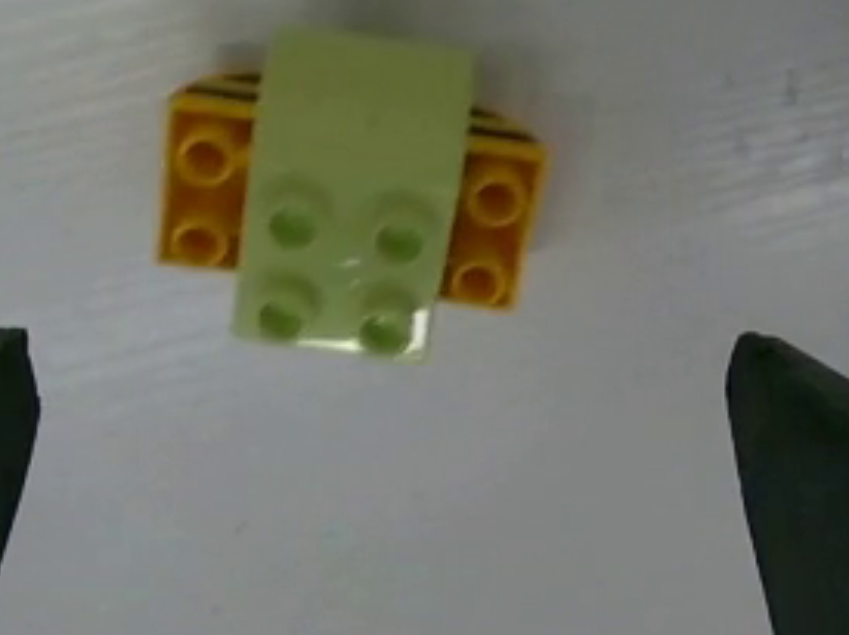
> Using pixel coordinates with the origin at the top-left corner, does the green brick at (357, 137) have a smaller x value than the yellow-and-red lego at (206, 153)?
no
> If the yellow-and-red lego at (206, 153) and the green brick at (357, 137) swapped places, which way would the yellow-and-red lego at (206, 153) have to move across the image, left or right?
right
